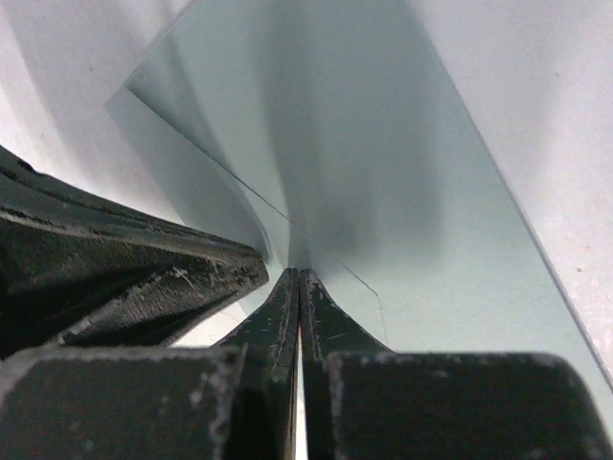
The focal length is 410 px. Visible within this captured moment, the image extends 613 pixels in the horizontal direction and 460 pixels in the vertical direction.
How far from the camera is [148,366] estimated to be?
0.111 ft

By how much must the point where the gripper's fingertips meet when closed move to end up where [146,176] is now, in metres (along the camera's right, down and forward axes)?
(-0.059, -0.038, 0.008)

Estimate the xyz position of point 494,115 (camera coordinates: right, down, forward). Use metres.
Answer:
(0.046, -0.028, 0.101)

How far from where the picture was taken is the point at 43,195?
0.371 feet

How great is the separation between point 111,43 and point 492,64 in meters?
0.12

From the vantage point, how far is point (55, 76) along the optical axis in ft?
0.51

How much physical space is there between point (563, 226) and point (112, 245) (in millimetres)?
122

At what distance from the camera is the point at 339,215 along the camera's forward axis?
0.429ft

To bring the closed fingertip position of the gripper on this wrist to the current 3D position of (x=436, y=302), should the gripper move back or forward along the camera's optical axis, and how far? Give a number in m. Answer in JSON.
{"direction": "back", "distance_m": 0.020}

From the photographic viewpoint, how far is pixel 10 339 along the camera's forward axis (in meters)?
0.11

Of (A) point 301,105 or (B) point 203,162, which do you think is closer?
(A) point 301,105

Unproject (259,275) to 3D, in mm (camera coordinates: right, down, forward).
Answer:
(-17, 16, 147)

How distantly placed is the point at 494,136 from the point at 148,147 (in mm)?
116

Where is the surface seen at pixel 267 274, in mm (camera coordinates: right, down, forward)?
(-14, 16, 151)

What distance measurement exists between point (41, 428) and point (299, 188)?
10.7cm

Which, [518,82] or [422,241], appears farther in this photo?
[422,241]

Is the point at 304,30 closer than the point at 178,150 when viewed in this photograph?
Yes

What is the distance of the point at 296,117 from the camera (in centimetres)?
12.3

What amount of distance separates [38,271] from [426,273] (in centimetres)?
11.0

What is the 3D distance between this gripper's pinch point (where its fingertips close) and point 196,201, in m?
0.05

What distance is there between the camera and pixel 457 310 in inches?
5.01

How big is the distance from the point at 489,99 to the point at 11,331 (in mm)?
137

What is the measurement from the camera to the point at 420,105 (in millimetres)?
108

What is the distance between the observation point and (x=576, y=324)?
11.5 centimetres

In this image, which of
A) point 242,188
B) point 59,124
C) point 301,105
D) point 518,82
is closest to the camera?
point 518,82

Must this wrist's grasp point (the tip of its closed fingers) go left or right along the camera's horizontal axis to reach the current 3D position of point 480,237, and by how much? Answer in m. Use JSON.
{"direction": "right", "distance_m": 0.051}

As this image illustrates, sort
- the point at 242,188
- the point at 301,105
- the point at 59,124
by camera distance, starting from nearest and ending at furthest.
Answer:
the point at 301,105 → the point at 242,188 → the point at 59,124
